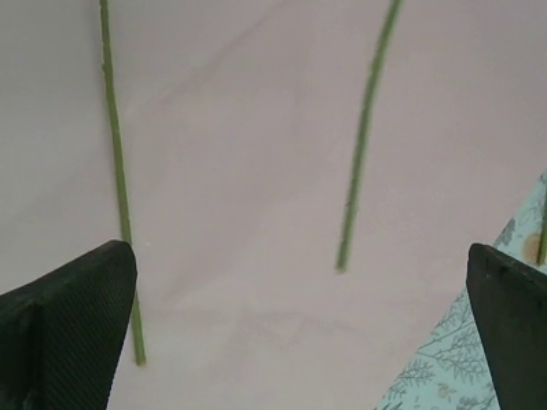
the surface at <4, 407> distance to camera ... 88 mm
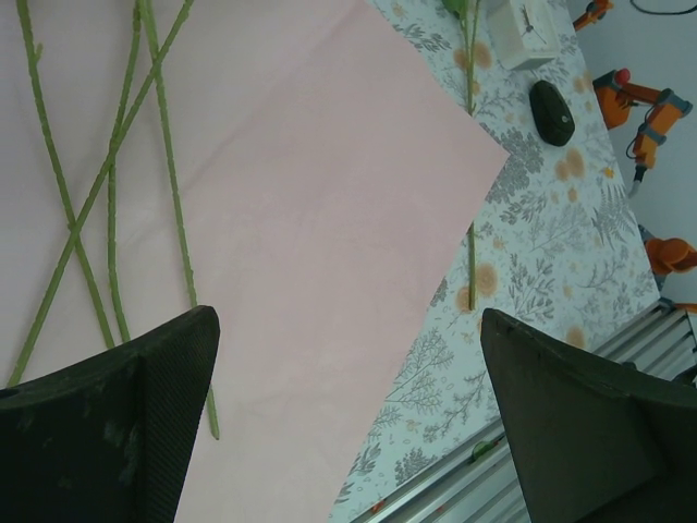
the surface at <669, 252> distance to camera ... 733 mm
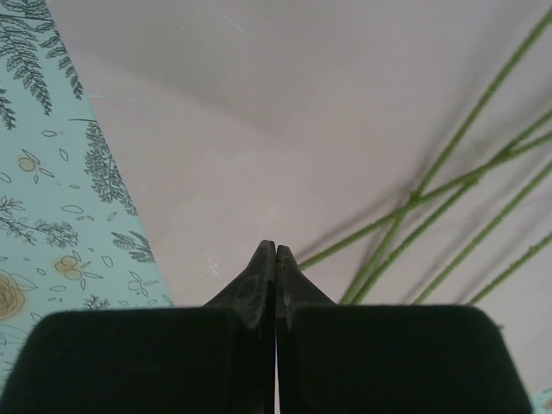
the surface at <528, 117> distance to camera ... 224 mm
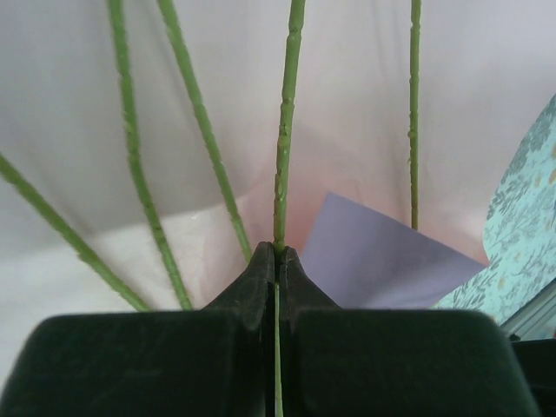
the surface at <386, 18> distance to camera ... 192 mm
